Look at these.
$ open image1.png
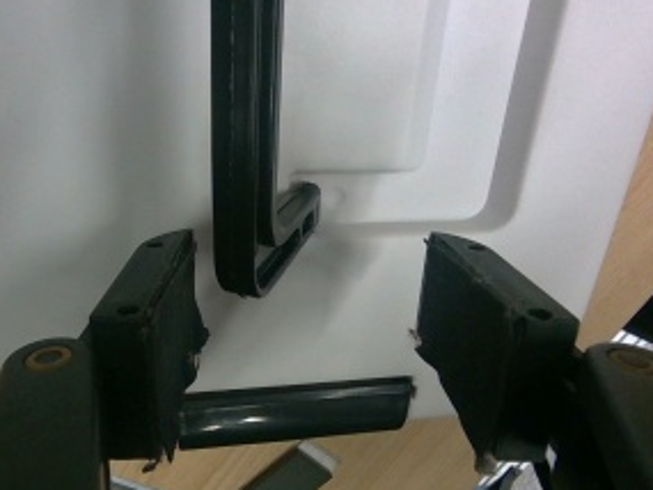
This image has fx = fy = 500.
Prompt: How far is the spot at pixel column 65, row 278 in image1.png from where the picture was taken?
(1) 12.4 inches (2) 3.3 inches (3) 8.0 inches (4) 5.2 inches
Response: (4) 5.2 inches

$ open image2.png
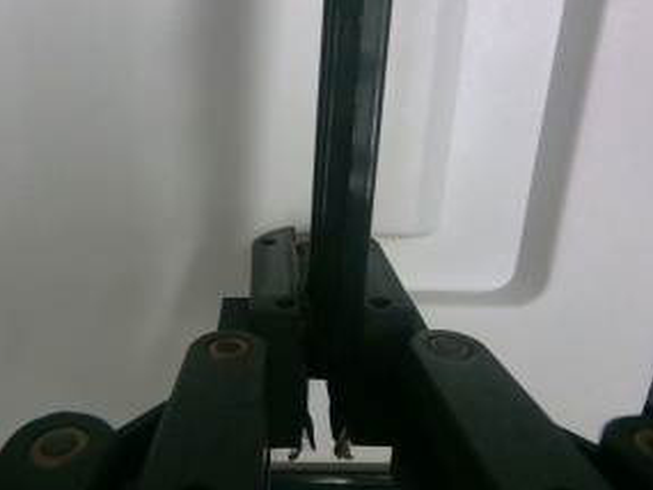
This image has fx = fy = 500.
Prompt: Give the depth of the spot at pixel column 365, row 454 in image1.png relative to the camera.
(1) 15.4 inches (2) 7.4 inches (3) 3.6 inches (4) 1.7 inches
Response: (2) 7.4 inches

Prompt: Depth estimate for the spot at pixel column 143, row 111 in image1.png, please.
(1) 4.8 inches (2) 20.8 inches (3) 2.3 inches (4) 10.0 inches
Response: (1) 4.8 inches

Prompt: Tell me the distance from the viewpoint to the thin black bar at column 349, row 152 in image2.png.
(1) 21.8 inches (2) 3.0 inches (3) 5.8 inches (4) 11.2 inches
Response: (2) 3.0 inches

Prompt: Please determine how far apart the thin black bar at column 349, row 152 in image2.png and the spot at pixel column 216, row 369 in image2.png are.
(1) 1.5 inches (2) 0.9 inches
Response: (1) 1.5 inches

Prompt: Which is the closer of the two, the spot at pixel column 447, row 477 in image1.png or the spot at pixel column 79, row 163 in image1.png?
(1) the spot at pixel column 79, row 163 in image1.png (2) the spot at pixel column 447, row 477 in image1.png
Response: (1) the spot at pixel column 79, row 163 in image1.png

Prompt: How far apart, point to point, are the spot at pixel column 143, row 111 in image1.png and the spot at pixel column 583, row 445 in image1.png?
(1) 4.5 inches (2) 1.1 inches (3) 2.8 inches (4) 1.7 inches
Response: (1) 4.5 inches

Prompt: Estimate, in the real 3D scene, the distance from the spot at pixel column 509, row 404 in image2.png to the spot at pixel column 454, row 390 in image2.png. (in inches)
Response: 0.3 inches

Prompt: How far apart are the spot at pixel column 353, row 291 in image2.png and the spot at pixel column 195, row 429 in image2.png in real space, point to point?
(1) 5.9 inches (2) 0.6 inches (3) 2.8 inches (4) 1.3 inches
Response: (4) 1.3 inches

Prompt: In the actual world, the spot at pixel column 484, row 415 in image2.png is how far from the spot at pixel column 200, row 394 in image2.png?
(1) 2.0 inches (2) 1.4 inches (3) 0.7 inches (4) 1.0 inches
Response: (2) 1.4 inches

